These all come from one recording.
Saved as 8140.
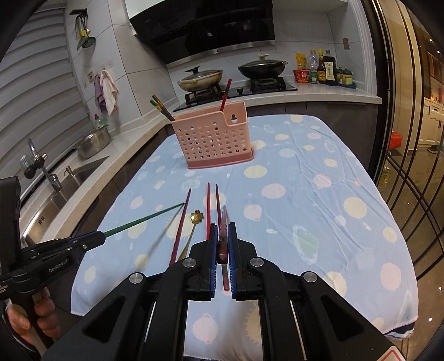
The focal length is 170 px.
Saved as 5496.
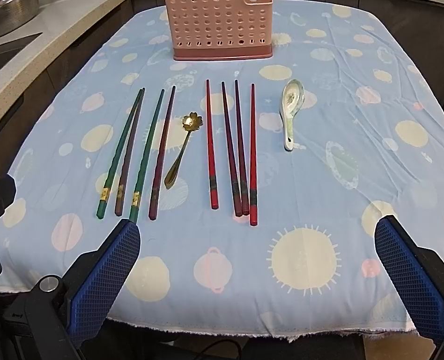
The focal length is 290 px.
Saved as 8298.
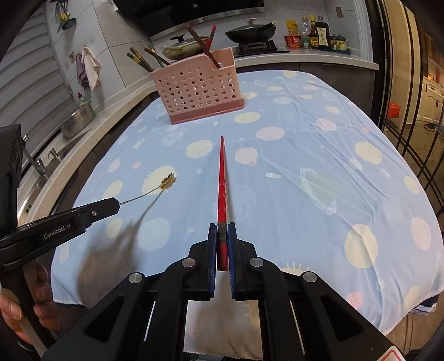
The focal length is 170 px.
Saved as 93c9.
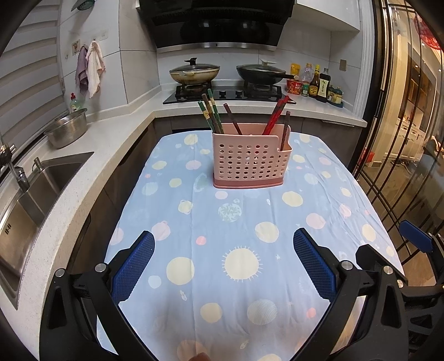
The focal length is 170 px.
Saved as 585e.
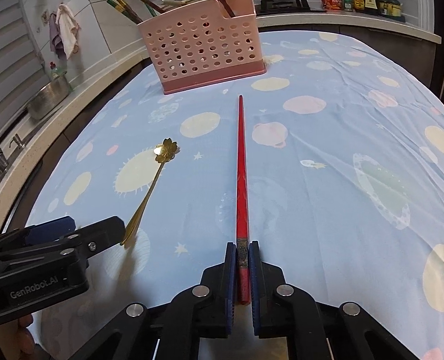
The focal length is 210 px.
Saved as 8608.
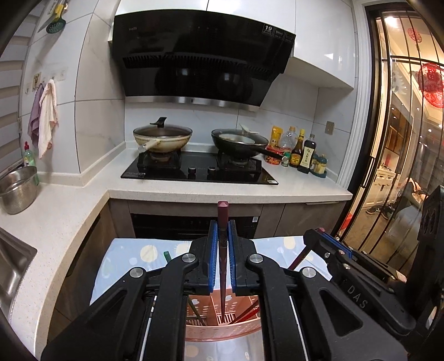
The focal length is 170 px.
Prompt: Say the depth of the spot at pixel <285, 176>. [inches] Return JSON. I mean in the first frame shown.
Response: {"estimate_in": 14.2}

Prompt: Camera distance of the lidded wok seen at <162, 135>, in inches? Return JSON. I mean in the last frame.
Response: {"estimate_in": 29.4}

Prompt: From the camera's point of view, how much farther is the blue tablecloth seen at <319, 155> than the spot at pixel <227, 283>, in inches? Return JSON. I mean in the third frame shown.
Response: {"estimate_in": 2.9}

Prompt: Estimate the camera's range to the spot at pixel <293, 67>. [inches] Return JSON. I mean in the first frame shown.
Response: {"estimate_in": 41.2}

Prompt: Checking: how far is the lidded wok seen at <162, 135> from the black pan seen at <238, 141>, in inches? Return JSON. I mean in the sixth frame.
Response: {"estimate_in": 14.3}

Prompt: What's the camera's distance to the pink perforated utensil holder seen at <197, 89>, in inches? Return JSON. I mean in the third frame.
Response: {"estimate_in": 12.8}

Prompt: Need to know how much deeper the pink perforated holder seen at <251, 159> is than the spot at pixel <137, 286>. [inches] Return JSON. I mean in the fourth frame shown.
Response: {"estimate_in": 5.5}

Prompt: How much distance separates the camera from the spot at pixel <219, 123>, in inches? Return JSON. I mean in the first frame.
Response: {"estimate_in": 15.0}

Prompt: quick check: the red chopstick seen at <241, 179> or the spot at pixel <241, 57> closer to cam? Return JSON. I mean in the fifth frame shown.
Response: {"estimate": "red chopstick seen at <241, 179>"}

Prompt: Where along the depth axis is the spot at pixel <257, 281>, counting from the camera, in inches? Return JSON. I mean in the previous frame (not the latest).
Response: {"estimate_in": 3.1}

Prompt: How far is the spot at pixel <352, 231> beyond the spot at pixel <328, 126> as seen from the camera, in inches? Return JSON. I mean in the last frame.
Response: {"estimate_in": 30.7}

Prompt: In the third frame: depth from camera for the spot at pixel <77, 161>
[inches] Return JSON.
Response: {"estimate_in": 15.2}

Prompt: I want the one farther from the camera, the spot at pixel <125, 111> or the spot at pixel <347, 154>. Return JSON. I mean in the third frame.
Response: {"estimate": "spot at pixel <125, 111>"}

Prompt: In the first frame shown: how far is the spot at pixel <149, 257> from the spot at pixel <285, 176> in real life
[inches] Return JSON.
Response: {"estimate_in": 12.7}

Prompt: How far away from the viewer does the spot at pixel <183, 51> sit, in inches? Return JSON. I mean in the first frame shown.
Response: {"estimate_in": 39.2}

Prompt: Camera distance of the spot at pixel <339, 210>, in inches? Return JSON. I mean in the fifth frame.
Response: {"estimate_in": 4.9}

